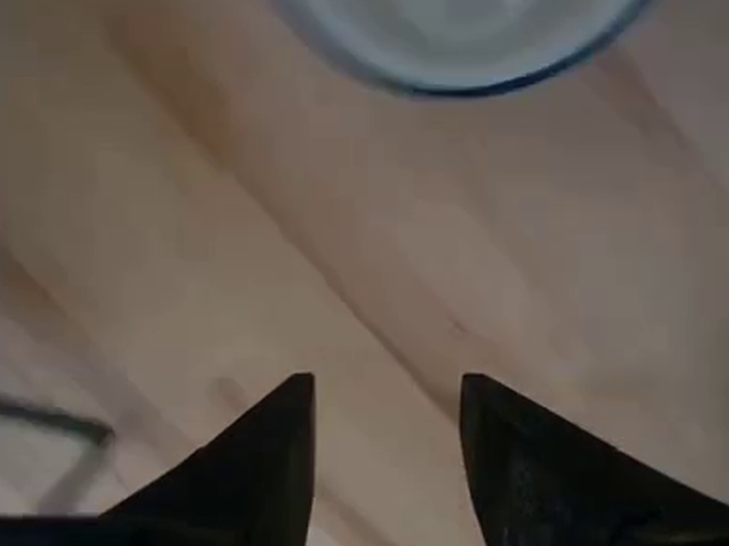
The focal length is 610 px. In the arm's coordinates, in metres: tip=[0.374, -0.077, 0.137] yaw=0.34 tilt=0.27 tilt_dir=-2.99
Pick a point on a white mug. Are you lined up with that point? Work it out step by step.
White mug: pixel (523, 14)
Where the gripper would land: (463, 244)
Offset right in the image ≈ 0.016 m
Offset up in the image ≈ 0.070 m
Image right, in the arm's axes = (cos(yaw), sin(yaw)) = (cos(0.34), sin(0.34)) = (0.943, 0.333)
Image up, in the arm's axes = (-sin(yaw), cos(yaw)) = (-0.333, 0.943)
Move = offset right * image right + offset up * image up = 0.016 * (0.943, 0.333) + 0.070 * (-0.333, 0.943) = (-0.008, 0.071) m
Target = tip + move = (0.374, -0.077) + (-0.008, 0.071) = (0.366, -0.006) m
Length of the move = sqrt((-0.008)^2 + 0.071^2) = 0.071 m
Lined up (within 0.02 m)? 0.071 >= 0.02, so no
